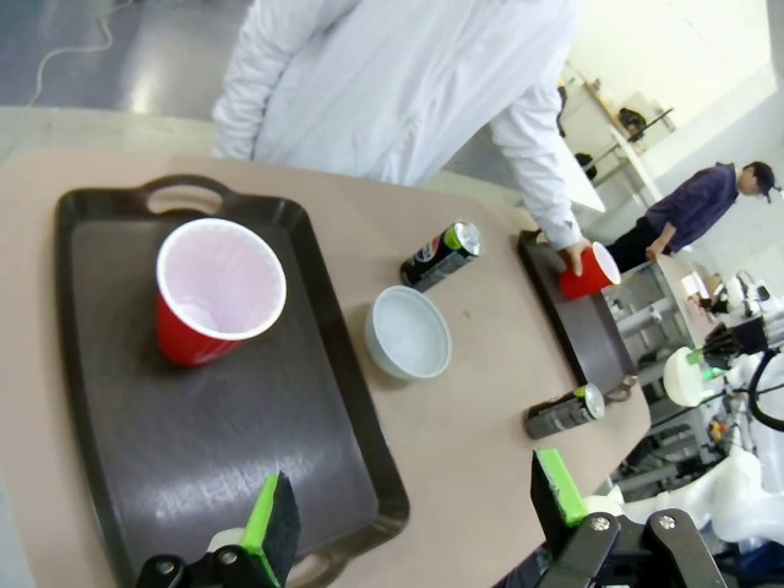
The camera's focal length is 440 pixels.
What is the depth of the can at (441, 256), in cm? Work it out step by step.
Actual span: about 4.7 cm
Edge pixels: (430, 242), (452, 271)
Span in the image = sqrt((452 - 430)^2 + (271 - 242)^2) = 36 px
Depth = focal length * actual span / span in the image = 440 * 4.7 / 36 = 57.4 cm
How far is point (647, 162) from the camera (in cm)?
318.0
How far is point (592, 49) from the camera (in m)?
3.665
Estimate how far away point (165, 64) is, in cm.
166.9
